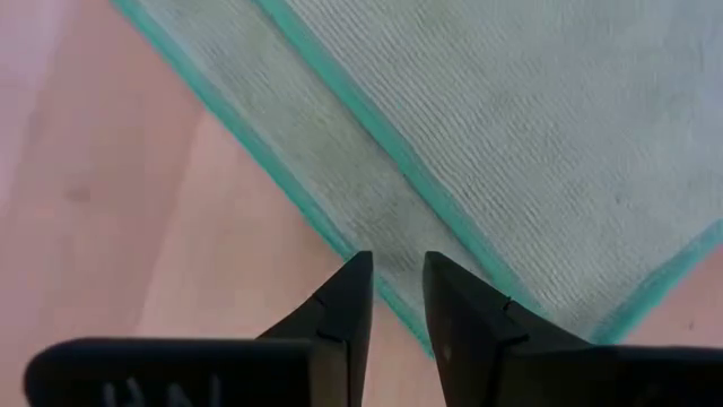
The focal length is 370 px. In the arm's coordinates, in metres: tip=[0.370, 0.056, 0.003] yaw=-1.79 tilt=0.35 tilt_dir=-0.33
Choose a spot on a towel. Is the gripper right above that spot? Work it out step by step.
Towel: at (475, 135)
Spot straight below the gripper: (394, 264)
Offset right in the image ≈ 0.026 m
Offset up in the image ≈ 0.043 m
Image right, in the arm's axes = (cos(yaw), sin(yaw)) = (cos(-1.79), sin(-1.79)) = (-0.217, -0.976)
Image up, in the arm's axes = (-sin(yaw), cos(yaw)) = (0.976, -0.217)
Move = offset right × image right + offset up × image up = 0.026 × (-0.217, -0.976) + 0.043 × (0.976, -0.217) = (0.036, -0.035) m
Target = tip + move = (0.370, 0.056) + (0.036, -0.035) = (0.406, 0.021) m
Distance to move = √(0.036² + (-0.035)²) = 0.050 m
Lined up (within 0.02 m)? 0.050 ≥ 0.02, so no
